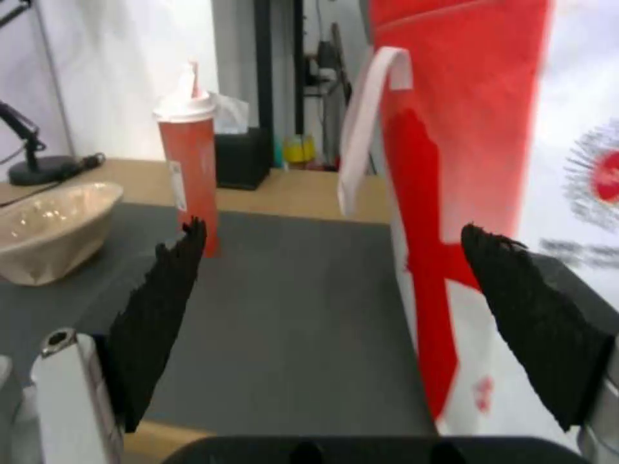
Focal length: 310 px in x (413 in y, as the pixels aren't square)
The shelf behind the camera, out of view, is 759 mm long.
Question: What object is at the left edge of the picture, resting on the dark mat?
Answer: It is a beige bowl.

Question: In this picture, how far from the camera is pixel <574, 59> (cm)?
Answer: about 15.4cm

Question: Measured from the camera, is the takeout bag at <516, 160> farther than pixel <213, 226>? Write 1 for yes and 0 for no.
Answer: 0

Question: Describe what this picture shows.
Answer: A gripper with two black fingers is open over a dark mat on a table, with a red and white bag on the right, a red cup with a white lid, and a beige bowl on the left.

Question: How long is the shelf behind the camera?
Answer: The shelf is 759 mm long.

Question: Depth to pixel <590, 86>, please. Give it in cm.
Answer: about 15.5cm

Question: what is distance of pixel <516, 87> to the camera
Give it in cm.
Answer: about 16.5cm

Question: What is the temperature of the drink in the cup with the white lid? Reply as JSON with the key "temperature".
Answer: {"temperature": "can't tell from the photo"}

